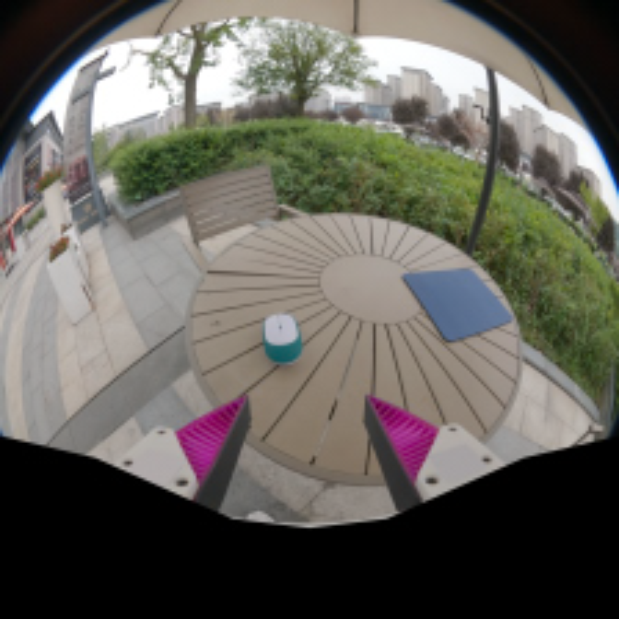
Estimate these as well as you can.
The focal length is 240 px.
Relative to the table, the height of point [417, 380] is 0.000 meters.
